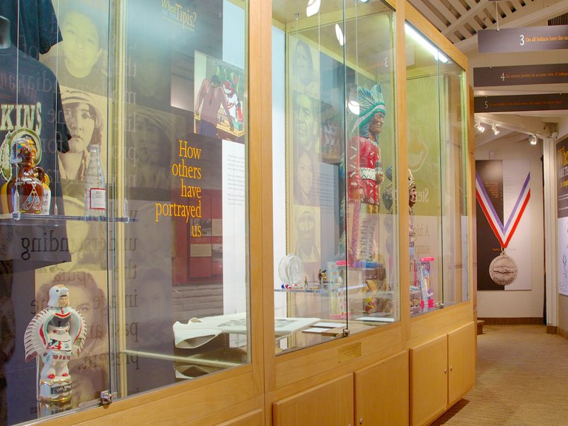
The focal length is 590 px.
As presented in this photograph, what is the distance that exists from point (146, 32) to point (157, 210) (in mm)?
599

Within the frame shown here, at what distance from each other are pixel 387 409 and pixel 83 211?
2222 mm

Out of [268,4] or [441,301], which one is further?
[441,301]

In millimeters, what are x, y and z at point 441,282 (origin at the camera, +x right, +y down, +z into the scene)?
(1177, 521, 4360)

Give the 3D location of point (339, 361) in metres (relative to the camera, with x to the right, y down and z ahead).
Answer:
(0.27, 0.72, 2.84)

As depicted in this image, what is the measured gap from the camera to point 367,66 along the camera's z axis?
11.0 ft

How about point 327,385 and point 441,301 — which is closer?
point 327,385

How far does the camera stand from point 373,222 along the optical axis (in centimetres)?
334

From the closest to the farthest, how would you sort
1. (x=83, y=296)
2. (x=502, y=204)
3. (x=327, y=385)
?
(x=83, y=296), (x=327, y=385), (x=502, y=204)

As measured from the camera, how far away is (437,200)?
4.35 m

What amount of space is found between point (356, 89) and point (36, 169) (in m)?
2.04

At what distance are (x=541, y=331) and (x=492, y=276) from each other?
132 cm

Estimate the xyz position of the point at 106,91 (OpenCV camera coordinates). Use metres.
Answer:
(-0.54, -0.37, 1.80)

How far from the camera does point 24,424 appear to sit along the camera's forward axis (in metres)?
1.45

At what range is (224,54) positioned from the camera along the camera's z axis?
7.44 ft

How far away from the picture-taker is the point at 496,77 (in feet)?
20.2

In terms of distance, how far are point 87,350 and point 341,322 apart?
5.08 ft

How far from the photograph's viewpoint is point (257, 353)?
89.0 inches

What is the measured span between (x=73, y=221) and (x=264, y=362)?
98cm

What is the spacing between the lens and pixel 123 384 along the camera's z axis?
1.72 m

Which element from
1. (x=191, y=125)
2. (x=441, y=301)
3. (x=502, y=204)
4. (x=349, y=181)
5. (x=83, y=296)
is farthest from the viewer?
(x=502, y=204)

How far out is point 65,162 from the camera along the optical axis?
1700 mm

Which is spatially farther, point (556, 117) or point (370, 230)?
point (556, 117)
